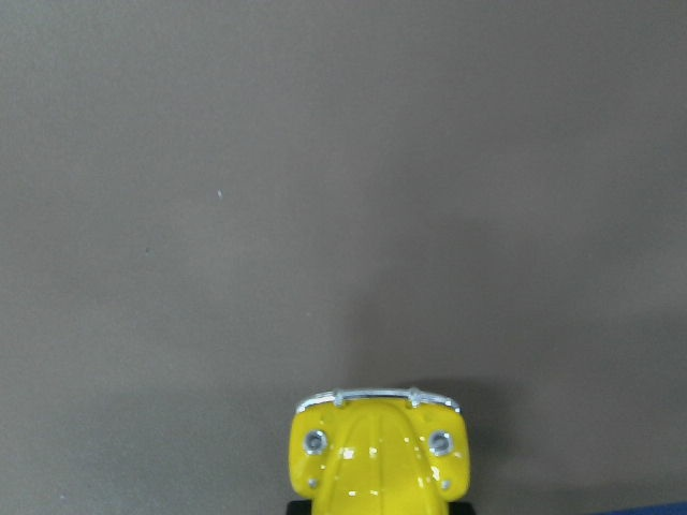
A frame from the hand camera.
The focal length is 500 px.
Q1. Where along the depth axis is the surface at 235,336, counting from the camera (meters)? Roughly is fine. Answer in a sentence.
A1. Relative to the camera, the surface at 235,336 sits at a depth of 0.17 m.

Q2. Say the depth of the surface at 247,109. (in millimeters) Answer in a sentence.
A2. The depth of the surface at 247,109 is 150 mm.

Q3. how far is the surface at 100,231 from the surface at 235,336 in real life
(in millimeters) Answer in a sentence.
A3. The real-world distance between the surface at 235,336 and the surface at 100,231 is approximately 55 mm.

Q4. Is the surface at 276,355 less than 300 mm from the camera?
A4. yes

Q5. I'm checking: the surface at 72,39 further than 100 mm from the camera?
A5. yes

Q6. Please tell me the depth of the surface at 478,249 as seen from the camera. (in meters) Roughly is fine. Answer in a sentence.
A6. From where the picture was taken, the surface at 478,249 is about 0.16 m away.

